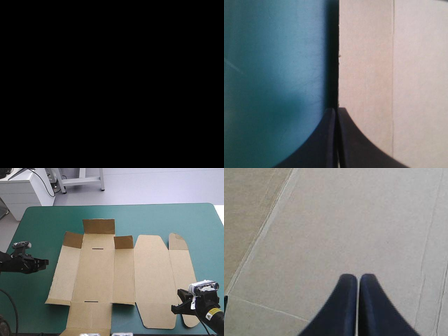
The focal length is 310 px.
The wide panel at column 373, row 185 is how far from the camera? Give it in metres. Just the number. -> 0.32
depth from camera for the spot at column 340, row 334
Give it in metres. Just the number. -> 0.08
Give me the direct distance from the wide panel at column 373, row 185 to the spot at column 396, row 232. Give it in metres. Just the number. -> 0.06
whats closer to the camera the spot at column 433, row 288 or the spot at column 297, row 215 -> spot at column 433, row 288
